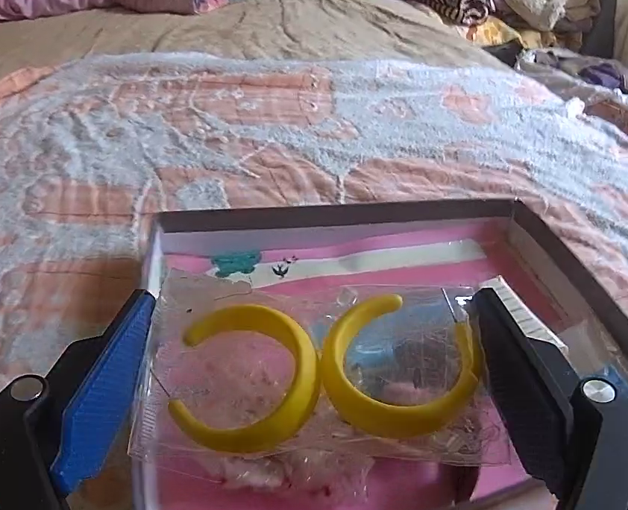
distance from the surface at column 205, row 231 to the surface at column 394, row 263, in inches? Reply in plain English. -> approx 5.6 in
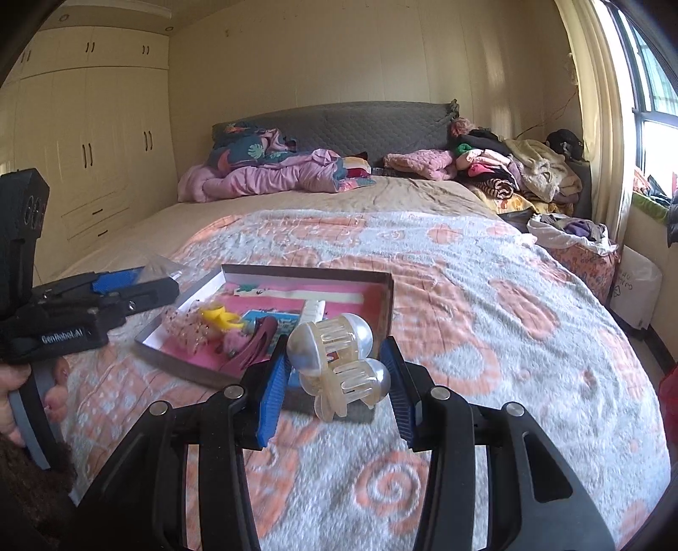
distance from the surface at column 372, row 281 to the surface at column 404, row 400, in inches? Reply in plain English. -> approx 12.4 in
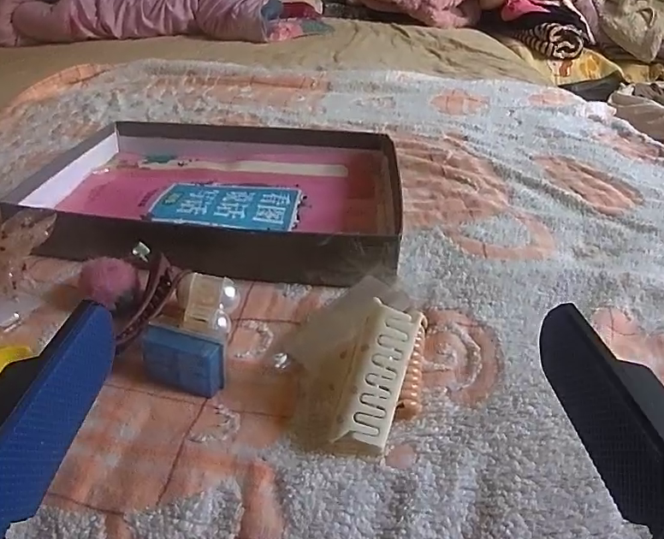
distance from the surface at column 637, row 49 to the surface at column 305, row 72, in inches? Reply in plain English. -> approx 50.8 in
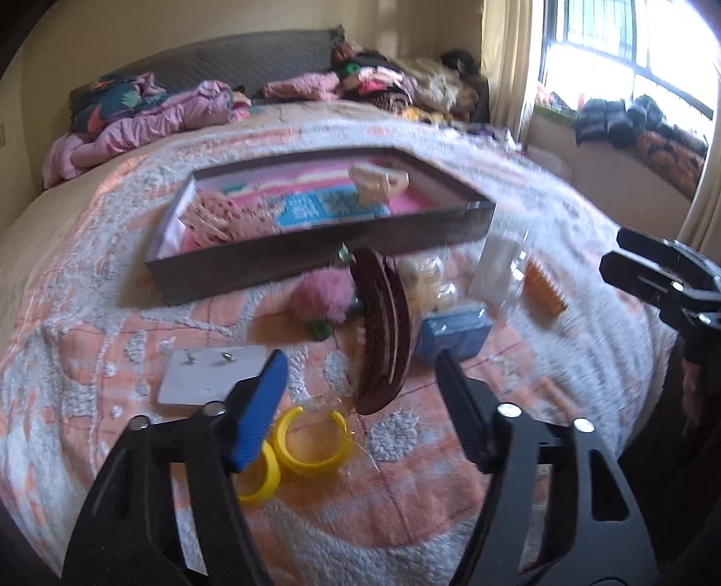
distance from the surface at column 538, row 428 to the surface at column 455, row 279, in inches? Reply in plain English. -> approx 6.4 in
